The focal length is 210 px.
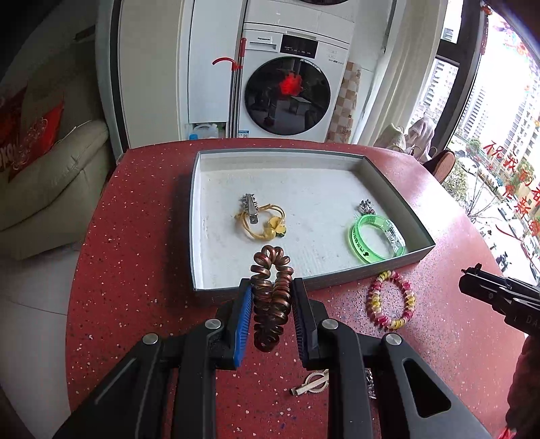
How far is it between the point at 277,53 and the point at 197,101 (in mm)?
501

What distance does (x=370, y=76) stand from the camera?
1046 mm

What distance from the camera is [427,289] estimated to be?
211 millimetres

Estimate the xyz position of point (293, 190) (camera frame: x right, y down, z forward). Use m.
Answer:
(0.030, -0.057, 0.288)

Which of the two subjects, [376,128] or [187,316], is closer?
[187,316]

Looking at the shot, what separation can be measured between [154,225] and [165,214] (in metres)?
0.021

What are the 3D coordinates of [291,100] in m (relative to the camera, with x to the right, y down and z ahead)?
(0.108, -0.734, 1.006)

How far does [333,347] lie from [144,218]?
0.252m

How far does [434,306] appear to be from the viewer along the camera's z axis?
0.639 ft

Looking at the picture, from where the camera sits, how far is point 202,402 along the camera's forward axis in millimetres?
39

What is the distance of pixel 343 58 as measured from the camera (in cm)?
81.9

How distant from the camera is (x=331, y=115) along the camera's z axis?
3.665 feet

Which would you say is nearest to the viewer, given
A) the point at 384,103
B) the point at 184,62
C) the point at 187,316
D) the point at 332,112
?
the point at 187,316

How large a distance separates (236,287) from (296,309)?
0.243ft

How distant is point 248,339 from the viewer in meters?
0.158

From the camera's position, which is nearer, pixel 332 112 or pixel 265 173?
pixel 265 173

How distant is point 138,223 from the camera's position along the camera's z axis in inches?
8.67

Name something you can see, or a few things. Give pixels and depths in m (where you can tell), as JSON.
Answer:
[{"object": "silver chain", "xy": [371, 388]}, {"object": "brown spiral hair tie", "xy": [270, 270]}, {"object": "washing machine", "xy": [290, 84], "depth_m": 0.927}, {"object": "green bangle", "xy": [360, 243]}, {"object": "yellow flower hair tie", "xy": [266, 226]}, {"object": "grey tray", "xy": [195, 216]}]
